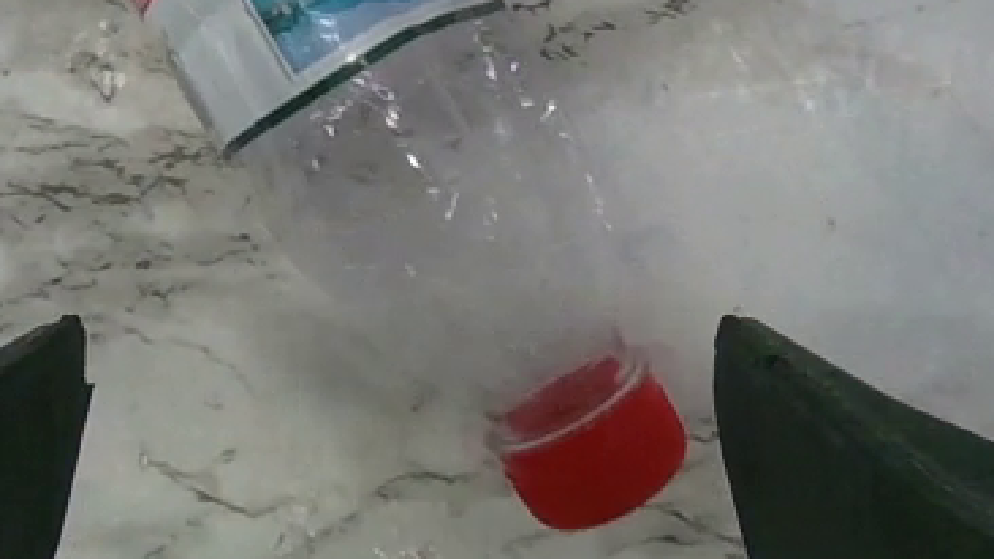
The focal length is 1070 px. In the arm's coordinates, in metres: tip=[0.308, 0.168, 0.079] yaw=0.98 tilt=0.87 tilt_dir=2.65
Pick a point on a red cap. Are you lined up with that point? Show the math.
Red cap: pixel (612, 446)
Spot straight below the gripper: (446, 311)
Offset right in the picture: about 0.031 m
Offset up in the picture: about -0.021 m
Picture right, in the arm's axes = (cos(yaw), sin(yaw)) = (cos(0.98), sin(0.98)) = (0.557, 0.830)
Picture up, in the arm's axes = (-sin(yaw), cos(yaw)) = (-0.830, 0.557)
Move = offset right * picture right + offset up * picture up = 0.031 * (0.557, 0.830) + (-0.021) * (-0.830, 0.557) = (0.035, 0.014) m
New position = tip + move = (0.308, 0.168) + (0.035, 0.014) = (0.343, 0.182) m
Length of the move = sqrt(0.035^2 + 0.014^2) = 0.038 m
Lined up (within 0.02 m)? 0.038 >= 0.02, so no
